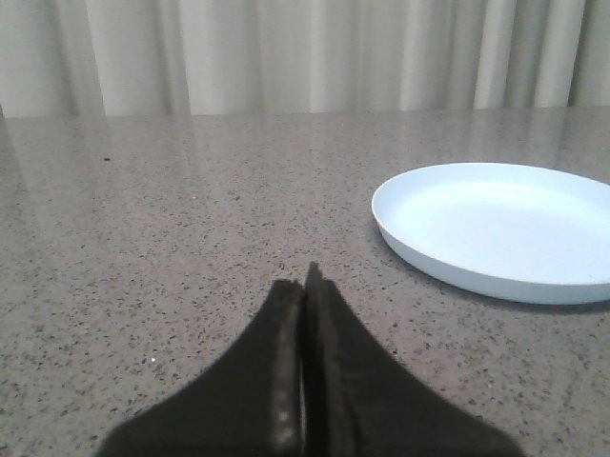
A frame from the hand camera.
Could you estimate how far the plate at x=496, y=229 is from the camera? Roughly is fine. Reply in plain English. -> Depth: 334 mm.
Checking: how far is the spot at x=414, y=110 from the plate at x=496, y=229? Roughly is fine. Reply in plain English. -> 396 mm or so.
depth check: the spot at x=85, y=433 vs the spot at x=577, y=343, which is farther
Reply in plain English. -> Looks like the spot at x=577, y=343.
Work out how far the spot at x=457, y=101 is from the camera's viewpoint. Roughly is fine. Reply in plain English. -> The camera is 705 mm from the spot at x=457, y=101.
How far is the spot at x=243, y=321 from me, looking through this camera? Roughly is fine. Reply in plain English. -> About 248 mm.
